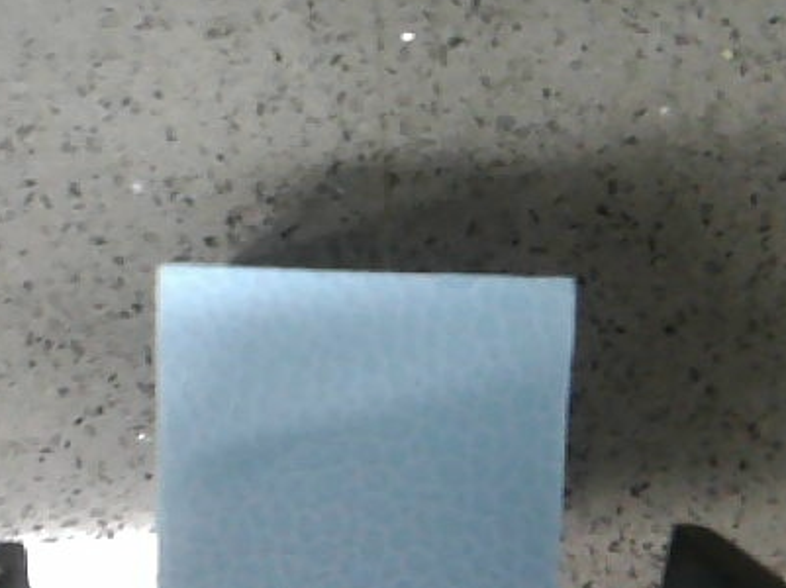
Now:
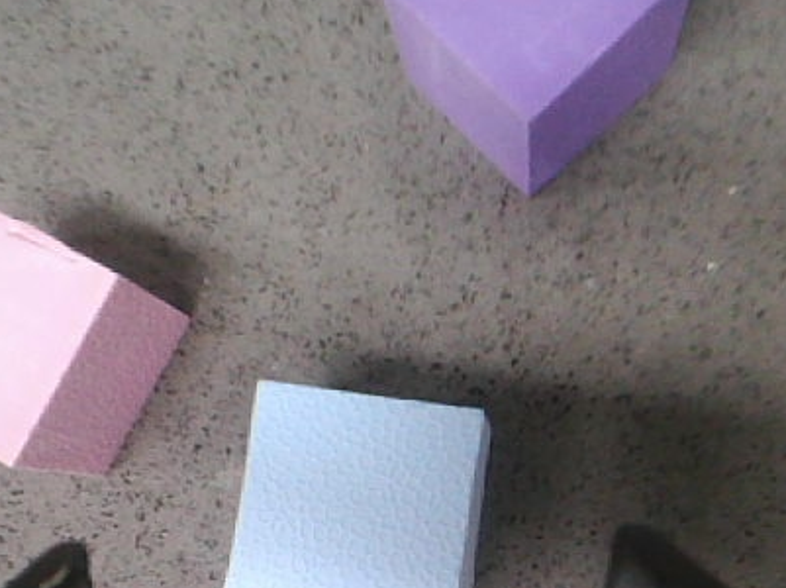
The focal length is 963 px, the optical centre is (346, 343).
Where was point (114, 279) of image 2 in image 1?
out of view
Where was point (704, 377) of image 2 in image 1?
out of view
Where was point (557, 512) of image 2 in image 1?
out of view
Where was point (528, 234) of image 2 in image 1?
out of view
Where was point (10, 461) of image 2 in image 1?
out of view
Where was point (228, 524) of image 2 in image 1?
out of view
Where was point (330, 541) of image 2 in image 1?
out of view
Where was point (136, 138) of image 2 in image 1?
out of view
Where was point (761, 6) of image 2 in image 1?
out of view
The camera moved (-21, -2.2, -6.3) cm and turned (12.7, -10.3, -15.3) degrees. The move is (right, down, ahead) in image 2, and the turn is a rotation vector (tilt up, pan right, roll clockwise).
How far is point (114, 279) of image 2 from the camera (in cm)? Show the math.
Match in image 1: out of view, so can't triangulate
Depth by eye: about 26.2 cm
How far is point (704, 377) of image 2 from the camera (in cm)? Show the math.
Match in image 1: out of view, so can't triangulate
Depth by eye: about 28.9 cm
